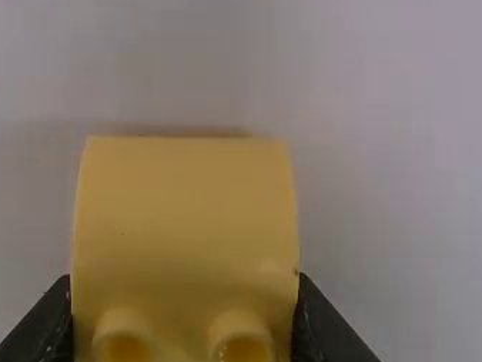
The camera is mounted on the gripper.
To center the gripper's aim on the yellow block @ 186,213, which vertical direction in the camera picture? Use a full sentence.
To point right at the yellow block @ 186,213, the image-frame shift for the gripper is up.
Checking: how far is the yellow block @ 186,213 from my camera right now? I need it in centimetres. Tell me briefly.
The yellow block @ 186,213 sits 8.1 centimetres from the camera.
